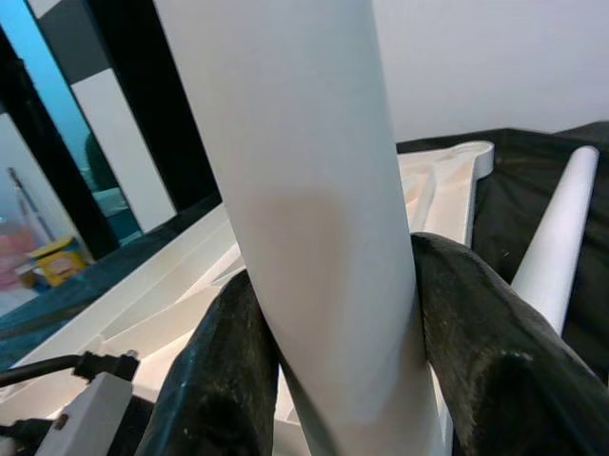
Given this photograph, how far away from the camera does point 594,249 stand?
0.985 ft

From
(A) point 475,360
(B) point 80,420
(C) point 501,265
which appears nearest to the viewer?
(A) point 475,360

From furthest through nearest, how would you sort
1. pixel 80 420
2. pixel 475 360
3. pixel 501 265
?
pixel 501 265, pixel 80 420, pixel 475 360

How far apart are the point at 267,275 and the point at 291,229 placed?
1.1cm

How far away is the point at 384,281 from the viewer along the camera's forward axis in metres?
0.07

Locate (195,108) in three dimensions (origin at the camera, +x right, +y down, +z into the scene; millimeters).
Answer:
(-18, -19, 65)

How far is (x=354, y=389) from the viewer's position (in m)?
0.07

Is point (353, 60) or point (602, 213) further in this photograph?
point (602, 213)

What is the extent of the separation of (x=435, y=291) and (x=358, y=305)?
1.5 centimetres

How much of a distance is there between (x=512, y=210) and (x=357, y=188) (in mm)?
410

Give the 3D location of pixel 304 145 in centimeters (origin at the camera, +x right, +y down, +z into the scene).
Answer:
(0.0, -1.2, 6.0)

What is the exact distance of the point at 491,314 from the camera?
60 mm

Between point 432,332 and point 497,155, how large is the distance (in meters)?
0.55

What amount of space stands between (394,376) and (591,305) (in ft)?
0.79

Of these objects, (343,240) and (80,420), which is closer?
(343,240)

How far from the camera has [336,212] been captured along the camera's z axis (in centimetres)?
6.2

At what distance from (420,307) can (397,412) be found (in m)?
0.02

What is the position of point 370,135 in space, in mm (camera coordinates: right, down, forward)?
(11, -14, 64)

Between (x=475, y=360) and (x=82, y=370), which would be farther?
(x=82, y=370)

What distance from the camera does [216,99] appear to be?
6.1 centimetres

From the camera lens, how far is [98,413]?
4.99 inches

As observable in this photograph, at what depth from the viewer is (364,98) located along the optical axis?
0.06m

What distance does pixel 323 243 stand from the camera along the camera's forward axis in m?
0.06
